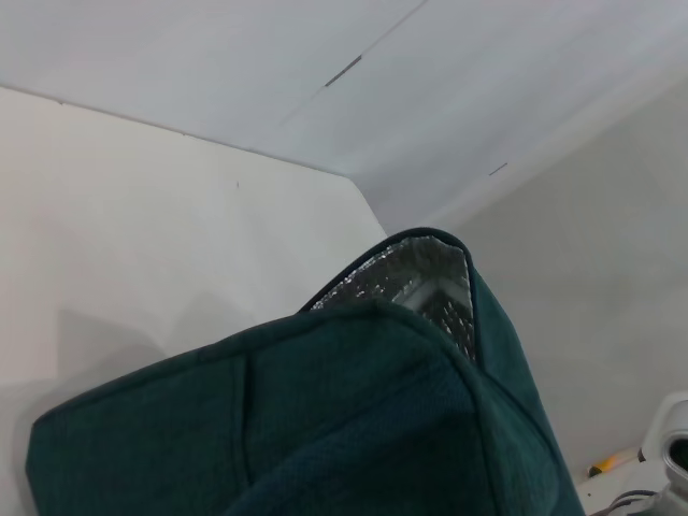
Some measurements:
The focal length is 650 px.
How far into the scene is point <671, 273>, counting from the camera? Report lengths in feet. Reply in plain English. 4.7 feet.
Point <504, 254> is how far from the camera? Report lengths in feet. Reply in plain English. That's 5.0 feet.
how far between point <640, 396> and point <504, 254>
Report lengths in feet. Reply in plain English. Around 1.4 feet, point to point.
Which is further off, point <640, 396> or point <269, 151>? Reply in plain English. Point <640, 396>, it's more distant.
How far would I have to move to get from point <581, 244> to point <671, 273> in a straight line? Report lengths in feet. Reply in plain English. Somewhere around 0.6 feet.
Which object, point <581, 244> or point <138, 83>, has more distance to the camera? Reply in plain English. Looks like point <581, 244>.
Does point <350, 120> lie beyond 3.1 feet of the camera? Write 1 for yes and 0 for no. 0
